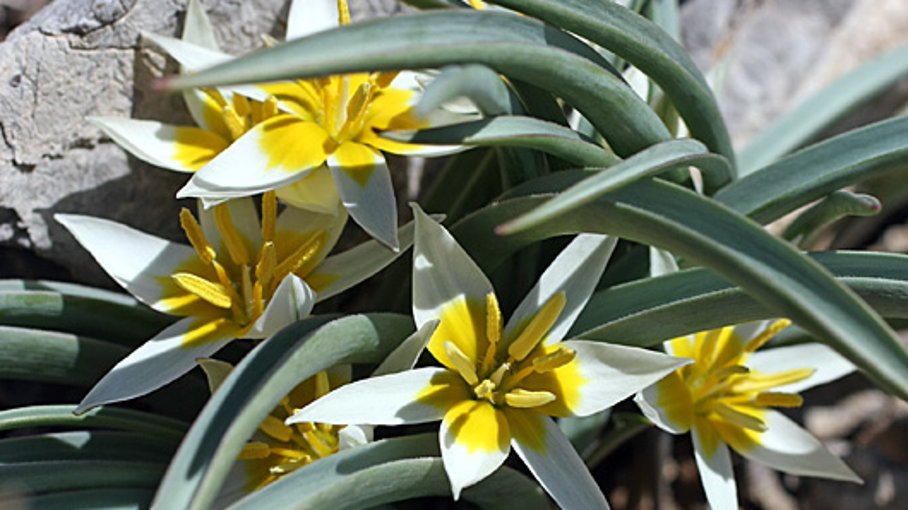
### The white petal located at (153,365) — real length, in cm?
2.7 centimeters

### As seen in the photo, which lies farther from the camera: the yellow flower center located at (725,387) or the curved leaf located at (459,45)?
The yellow flower center

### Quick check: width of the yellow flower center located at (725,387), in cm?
2.3 centimeters

